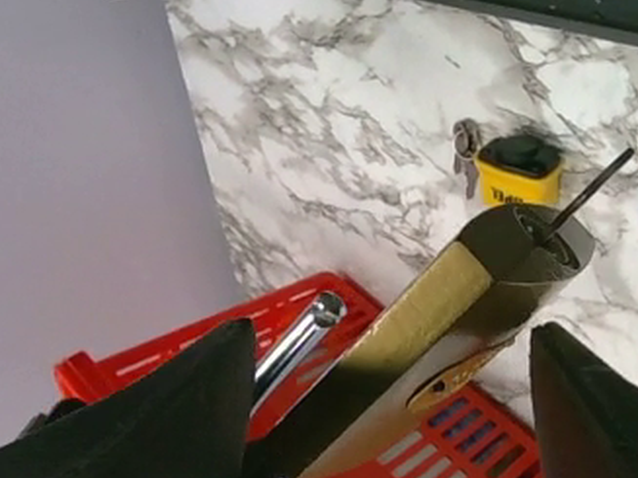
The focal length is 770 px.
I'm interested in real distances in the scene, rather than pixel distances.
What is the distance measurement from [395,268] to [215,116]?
0.255m

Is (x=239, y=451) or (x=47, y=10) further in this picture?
(x=47, y=10)

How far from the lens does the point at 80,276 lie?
83.3cm

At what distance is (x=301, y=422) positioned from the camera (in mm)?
153

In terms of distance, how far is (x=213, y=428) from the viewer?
11.9 centimetres

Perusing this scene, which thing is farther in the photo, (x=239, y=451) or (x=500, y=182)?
(x=500, y=182)

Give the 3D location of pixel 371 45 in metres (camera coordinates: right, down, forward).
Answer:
(0.036, -0.130, 0.516)

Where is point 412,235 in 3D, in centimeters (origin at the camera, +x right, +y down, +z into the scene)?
(7.2, -0.3, 57.6)

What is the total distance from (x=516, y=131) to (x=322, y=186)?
23.7 centimetres

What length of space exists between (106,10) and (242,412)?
0.682 meters

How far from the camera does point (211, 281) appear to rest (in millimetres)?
936

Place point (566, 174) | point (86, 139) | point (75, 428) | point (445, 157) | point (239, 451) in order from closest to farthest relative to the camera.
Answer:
point (75, 428), point (239, 451), point (566, 174), point (445, 157), point (86, 139)

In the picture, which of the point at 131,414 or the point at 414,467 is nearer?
the point at 131,414

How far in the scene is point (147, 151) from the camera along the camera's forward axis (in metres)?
0.824

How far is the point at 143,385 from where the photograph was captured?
11.4 cm

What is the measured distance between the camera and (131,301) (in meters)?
0.879

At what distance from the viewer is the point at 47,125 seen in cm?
75.4

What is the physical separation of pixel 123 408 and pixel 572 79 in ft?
1.134

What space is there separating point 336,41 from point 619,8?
0.770 feet

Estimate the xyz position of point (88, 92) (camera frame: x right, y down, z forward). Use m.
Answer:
(-0.217, -0.140, 0.765)

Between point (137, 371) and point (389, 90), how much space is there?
0.899 ft

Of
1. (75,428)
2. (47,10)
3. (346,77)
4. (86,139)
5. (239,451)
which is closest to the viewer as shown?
(75,428)

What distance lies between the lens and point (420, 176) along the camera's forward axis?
1.754 feet
